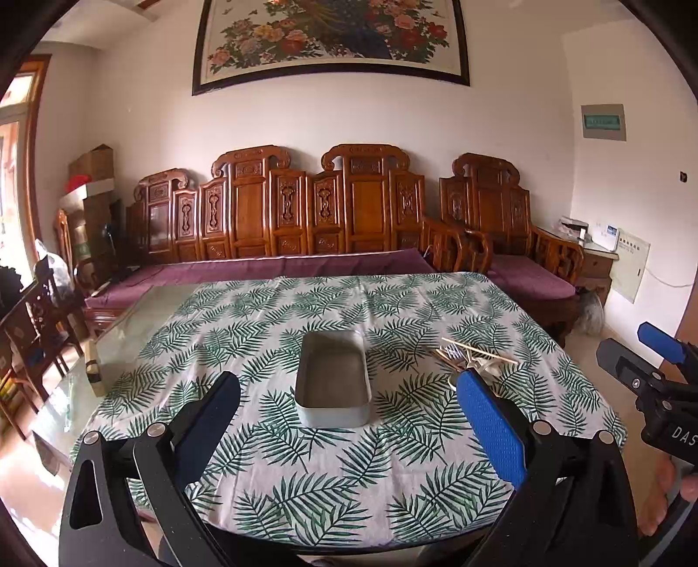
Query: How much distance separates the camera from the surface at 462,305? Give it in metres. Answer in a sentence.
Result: The surface at 462,305 is at a depth of 0.75 m.
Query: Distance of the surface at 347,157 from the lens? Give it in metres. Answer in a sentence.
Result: From the lens, the surface at 347,157 is about 1.41 m away.
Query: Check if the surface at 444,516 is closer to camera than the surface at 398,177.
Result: Yes.
